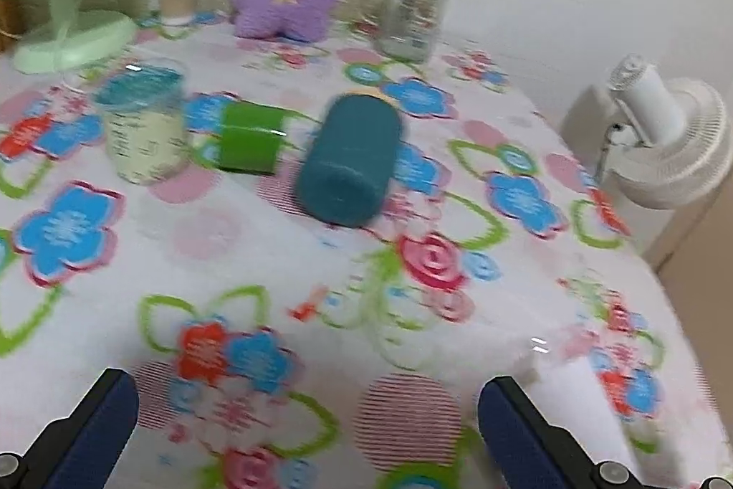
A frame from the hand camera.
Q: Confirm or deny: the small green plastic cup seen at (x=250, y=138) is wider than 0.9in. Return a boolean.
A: true
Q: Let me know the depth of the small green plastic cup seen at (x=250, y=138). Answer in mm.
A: About 305mm.
